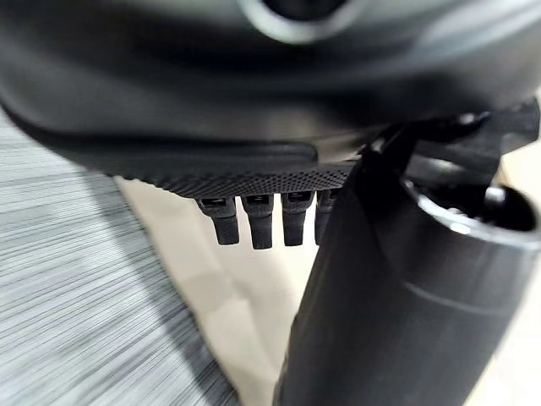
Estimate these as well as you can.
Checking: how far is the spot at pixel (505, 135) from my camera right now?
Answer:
6.2 centimeters.
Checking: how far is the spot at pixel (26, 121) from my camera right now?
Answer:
6.2 centimeters.
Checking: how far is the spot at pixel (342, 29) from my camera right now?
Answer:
4.7 centimeters.
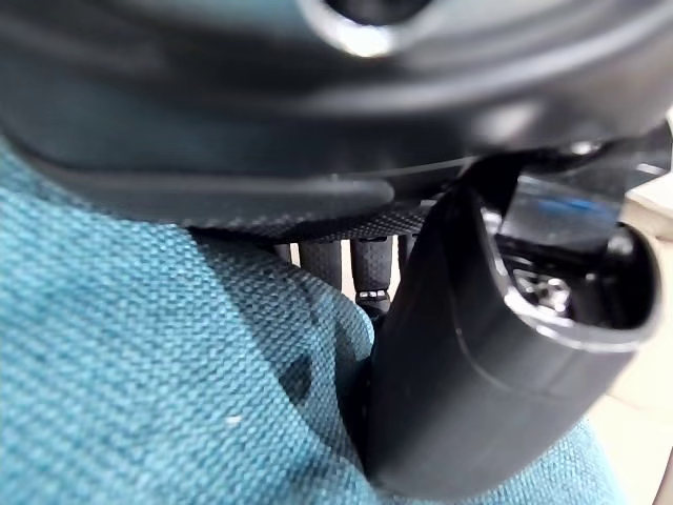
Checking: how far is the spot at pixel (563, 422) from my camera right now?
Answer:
5.9 centimeters.
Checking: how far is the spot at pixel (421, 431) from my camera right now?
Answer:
6.6 centimeters.
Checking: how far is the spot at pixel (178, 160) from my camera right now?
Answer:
5.3 centimeters.
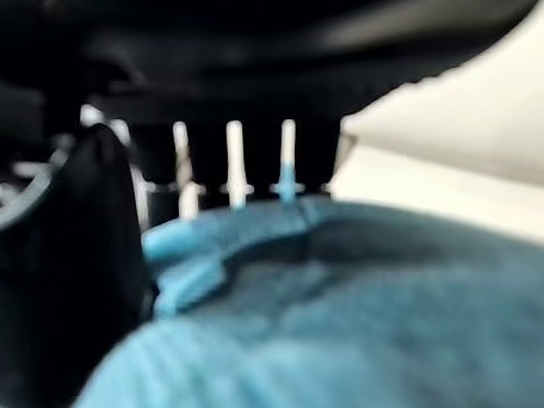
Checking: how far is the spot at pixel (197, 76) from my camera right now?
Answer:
6.5 centimeters.
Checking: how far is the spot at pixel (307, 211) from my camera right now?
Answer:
11.2 centimeters.
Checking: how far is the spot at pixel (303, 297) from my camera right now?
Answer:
8.5 centimeters.
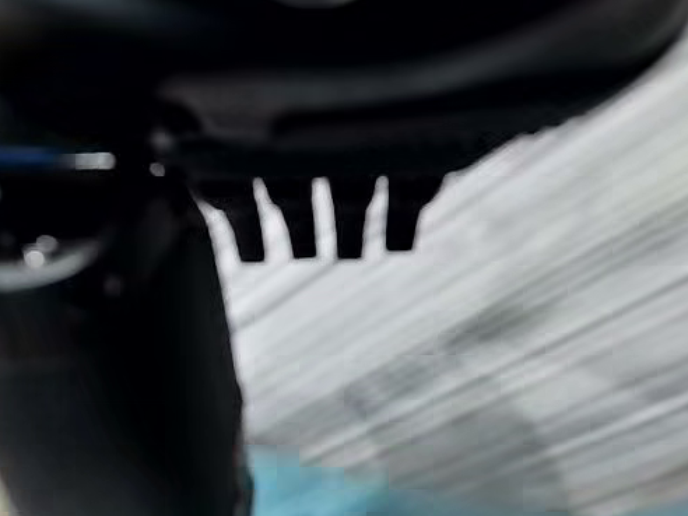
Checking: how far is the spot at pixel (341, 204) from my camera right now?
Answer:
12.5 centimeters.
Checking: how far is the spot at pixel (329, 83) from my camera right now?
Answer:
5.6 centimeters.
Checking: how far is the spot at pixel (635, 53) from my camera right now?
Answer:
5.9 centimeters.
